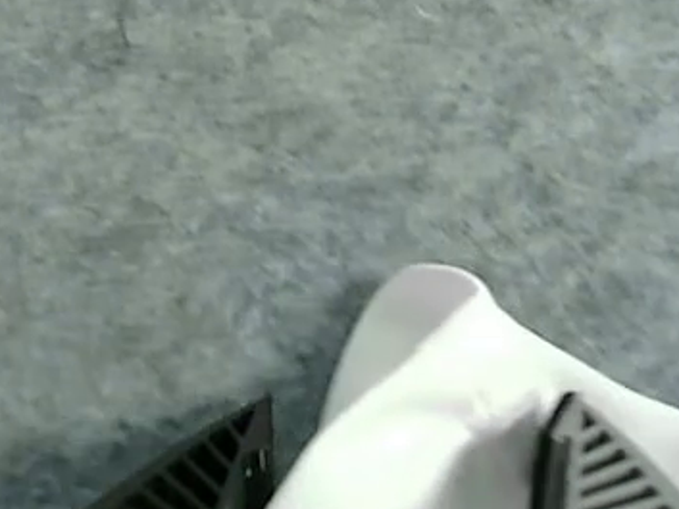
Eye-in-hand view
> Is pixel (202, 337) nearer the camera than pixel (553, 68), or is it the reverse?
pixel (202, 337)
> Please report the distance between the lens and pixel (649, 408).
about 124 millimeters
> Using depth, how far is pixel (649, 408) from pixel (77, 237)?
about 89 millimeters
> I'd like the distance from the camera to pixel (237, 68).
about 151 millimeters
